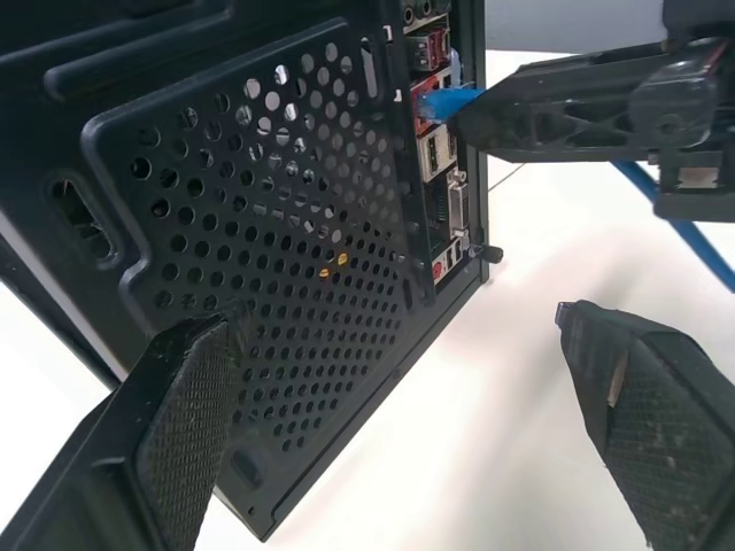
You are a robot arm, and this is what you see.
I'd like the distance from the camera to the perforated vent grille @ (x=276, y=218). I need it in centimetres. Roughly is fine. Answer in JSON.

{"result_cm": 13}

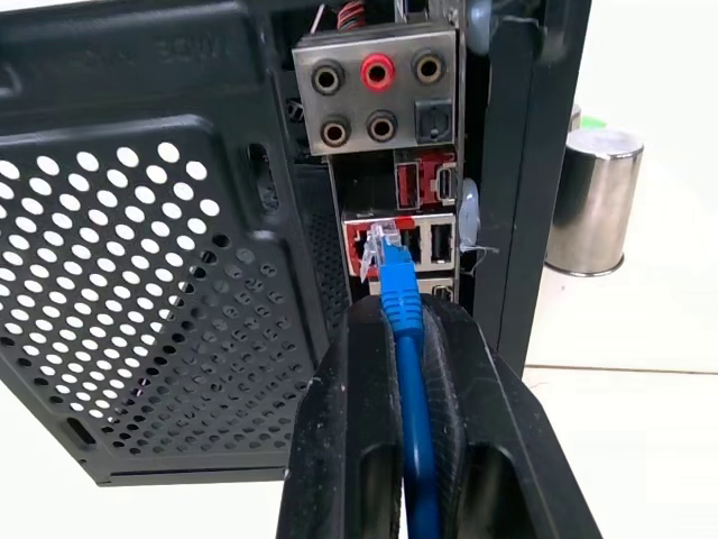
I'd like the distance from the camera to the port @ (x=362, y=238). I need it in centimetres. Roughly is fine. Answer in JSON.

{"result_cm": 12}

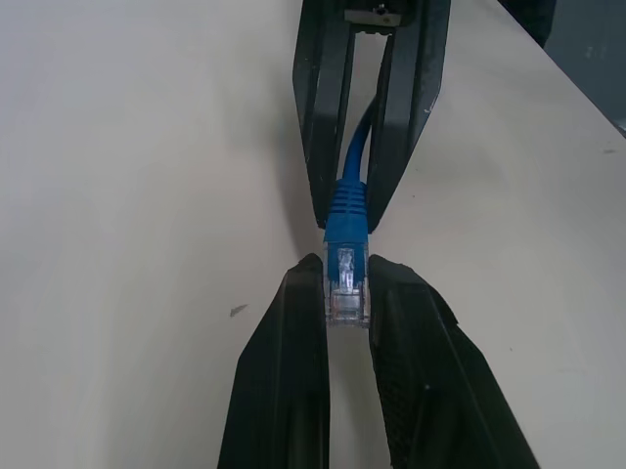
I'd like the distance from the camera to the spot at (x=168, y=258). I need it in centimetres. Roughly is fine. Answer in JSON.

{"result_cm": 15}

